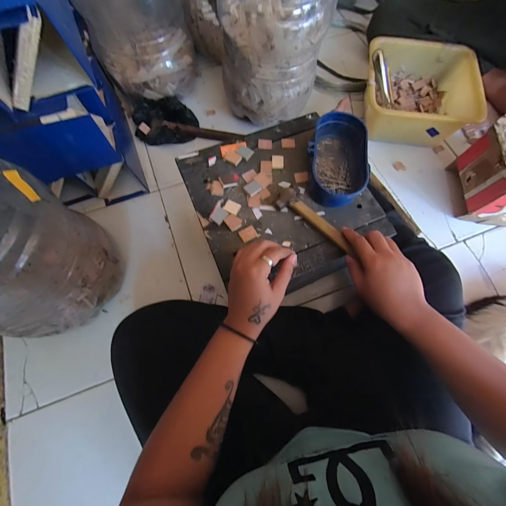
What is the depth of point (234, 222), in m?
0.38
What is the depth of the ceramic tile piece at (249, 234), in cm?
37.5
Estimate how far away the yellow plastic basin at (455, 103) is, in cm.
65.5
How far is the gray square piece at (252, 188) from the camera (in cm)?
40.0
